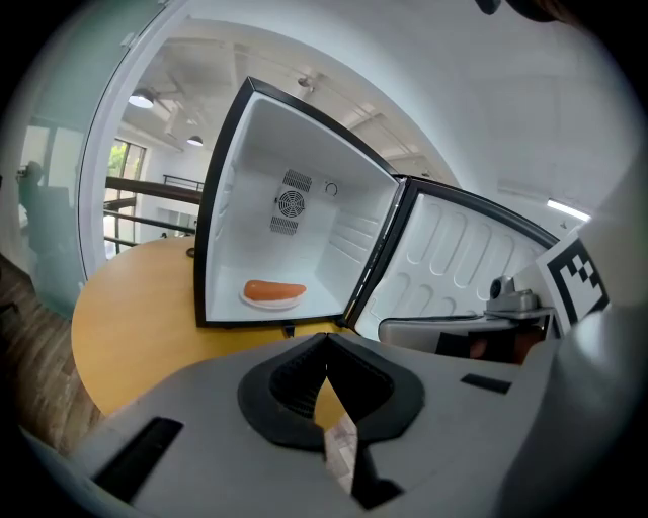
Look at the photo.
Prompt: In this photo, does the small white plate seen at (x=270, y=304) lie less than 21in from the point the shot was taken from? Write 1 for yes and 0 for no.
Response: 1

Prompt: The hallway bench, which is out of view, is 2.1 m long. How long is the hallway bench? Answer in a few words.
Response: It is 2.1 m long.

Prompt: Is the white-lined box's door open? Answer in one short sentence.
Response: Yes, its door is wide open.

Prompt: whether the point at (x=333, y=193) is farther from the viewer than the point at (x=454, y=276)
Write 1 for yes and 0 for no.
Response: 1

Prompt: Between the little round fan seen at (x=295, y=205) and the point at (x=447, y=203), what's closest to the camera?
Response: The point at (x=447, y=203).

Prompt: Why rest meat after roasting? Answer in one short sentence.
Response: Resting helps the meat keep its juices when it is cut.

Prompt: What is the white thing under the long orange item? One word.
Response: Plate

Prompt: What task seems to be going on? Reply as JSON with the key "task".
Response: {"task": "putting food into or taking it out of a mini fridge"}

